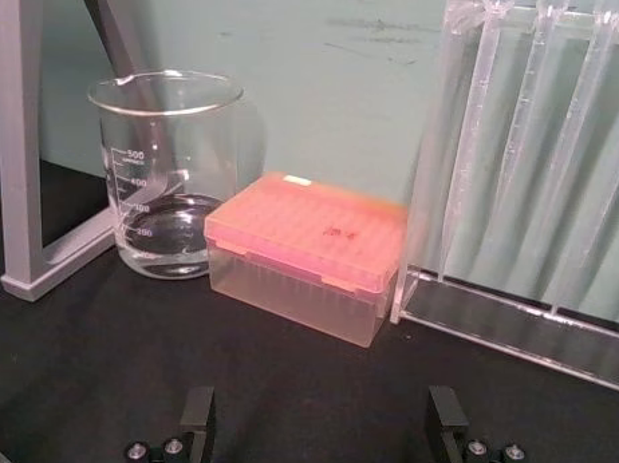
Give me the range from the camera to the surface at [115, 382]. Measure in centimeters.
27.2 cm
Does the gap between the lens and the surface at [212, 336] exceed 14 cm?
Yes
Say which is nearer to the lens: the surface at [154, 139] or the surface at [180, 6].
The surface at [154, 139]
Can you tell if the surface at [119, 321] is more than 60 cm away from the camera?
No
Please report the distance between the lens and the surface at [126, 162]. Measure in centimeters.
30.6 cm
Distance of the surface at [477, 305] from the lens in centimeters?
34.1 cm
Straight-line distance, the surface at [180, 6] to the surface at [154, 139] in centimeters?
12.7 cm
